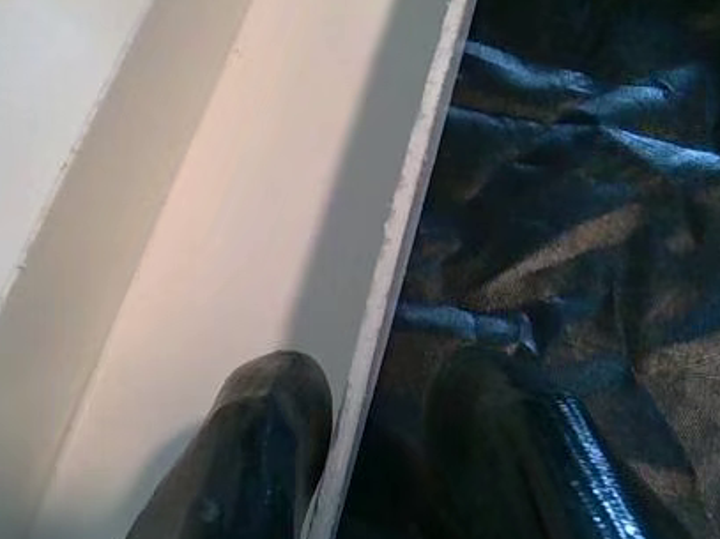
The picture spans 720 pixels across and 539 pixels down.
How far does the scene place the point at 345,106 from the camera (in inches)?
6.35

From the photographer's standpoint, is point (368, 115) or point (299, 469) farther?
point (368, 115)

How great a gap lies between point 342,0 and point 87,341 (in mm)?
102

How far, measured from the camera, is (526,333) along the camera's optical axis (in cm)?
12.8

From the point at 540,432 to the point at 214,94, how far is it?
0.13 metres

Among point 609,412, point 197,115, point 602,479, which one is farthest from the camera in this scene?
point 197,115

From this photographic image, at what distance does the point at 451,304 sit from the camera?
0.14 m

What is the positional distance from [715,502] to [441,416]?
0.152ft

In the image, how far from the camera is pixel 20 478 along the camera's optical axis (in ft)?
0.39

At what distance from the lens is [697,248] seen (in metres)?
0.13

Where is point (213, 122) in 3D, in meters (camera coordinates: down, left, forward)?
(-0.034, 0.034, 0.169)

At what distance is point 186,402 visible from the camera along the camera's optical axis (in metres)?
0.13

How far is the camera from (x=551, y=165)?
14.5cm

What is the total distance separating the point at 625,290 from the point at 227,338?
0.07 metres

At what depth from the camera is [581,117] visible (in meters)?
0.15

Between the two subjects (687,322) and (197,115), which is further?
(197,115)

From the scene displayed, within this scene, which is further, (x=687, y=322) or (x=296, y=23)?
(x=296, y=23)

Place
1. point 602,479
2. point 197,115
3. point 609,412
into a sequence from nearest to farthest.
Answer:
point 602,479 < point 609,412 < point 197,115

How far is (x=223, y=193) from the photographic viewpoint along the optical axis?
15.9 centimetres

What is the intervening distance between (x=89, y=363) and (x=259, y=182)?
0.05 metres

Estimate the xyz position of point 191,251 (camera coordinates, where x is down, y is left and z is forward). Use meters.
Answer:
(-0.004, 0.036, 0.153)

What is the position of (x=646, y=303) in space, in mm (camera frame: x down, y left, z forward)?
(6, -48, 123)

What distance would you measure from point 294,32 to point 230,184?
45 millimetres
